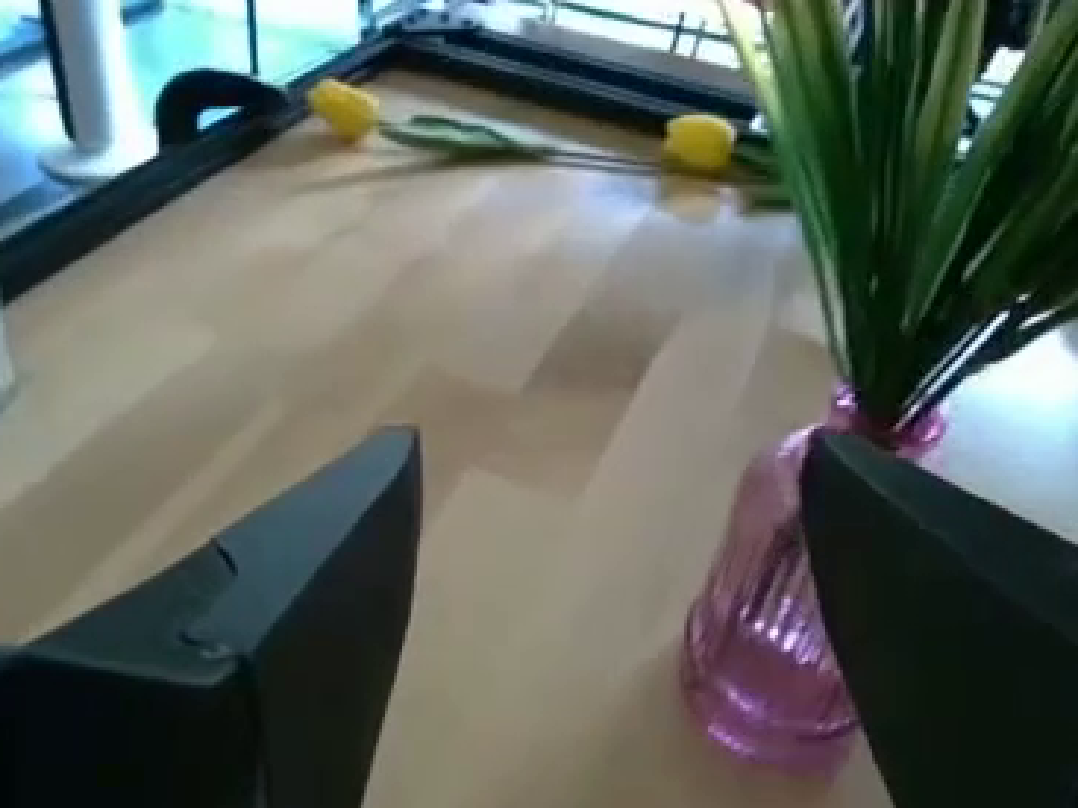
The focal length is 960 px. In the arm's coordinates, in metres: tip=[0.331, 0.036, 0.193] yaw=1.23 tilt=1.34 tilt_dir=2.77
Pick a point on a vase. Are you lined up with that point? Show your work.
Vase: pixel (785, 609)
Spot straight below the gripper: below the image
Error right in the image ~ 0.089 m
Error up in the image ~ 0.104 m
Image right, in the arm's axes = (cos(yaw), sin(yaw)) = (cos(1.23), sin(1.23)) = (0.334, 0.942)
Image up, in the arm's axes = (-sin(yaw), cos(yaw)) = (-0.942, 0.334)
Move = error right * image right + error up * image up = 0.089 * (0.334, 0.942) + 0.104 * (-0.942, 0.334) = (-0.068, 0.119) m
Goal = tip + move = (0.331, 0.036) + (-0.068, 0.119) = (0.263, 0.155) m
Length of the move = sqrt((-0.068)**2 + 0.119**2) = 0.137 m
Lined up (within 0.02 m)? 0.137 >= 0.02, so no
